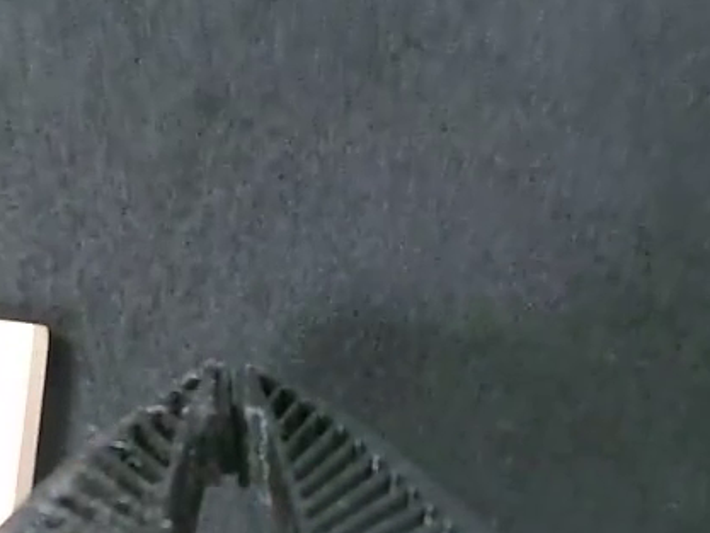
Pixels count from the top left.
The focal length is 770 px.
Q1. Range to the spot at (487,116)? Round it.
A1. Its depth is about 16 centimetres.

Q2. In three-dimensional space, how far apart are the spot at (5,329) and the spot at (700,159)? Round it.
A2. They're about 14 centimetres apart.

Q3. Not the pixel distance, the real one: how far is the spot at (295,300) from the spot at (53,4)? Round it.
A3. ~8 centimetres

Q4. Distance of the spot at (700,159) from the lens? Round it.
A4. Looks like 16 centimetres.

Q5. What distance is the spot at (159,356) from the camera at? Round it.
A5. I'd estimate 15 centimetres.

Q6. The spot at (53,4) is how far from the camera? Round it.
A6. Roughly 15 centimetres.

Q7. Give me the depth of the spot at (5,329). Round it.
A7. The spot at (5,329) sits about 14 centimetres away.

